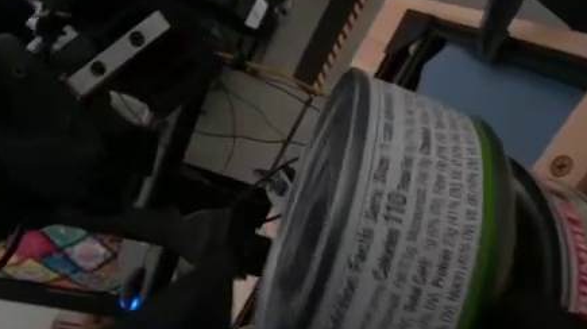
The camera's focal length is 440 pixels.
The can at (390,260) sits 8 cm from the camera.
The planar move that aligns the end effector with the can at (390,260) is 1 cm right and 2 cm up.
